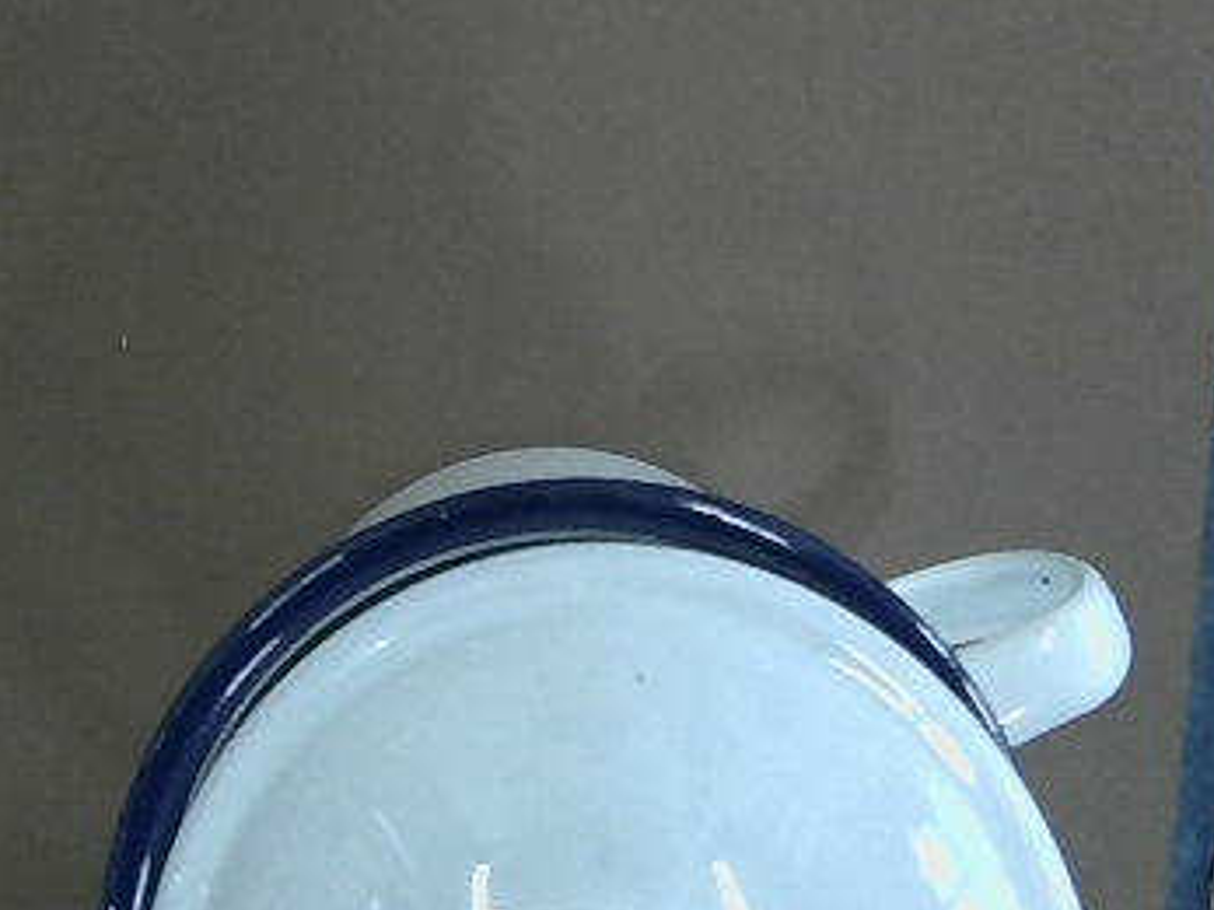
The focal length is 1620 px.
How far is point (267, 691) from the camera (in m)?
0.17
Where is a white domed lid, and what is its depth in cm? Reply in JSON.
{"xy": [610, 862], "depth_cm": 15.9}
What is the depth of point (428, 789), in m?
0.16
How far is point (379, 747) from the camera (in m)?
0.16
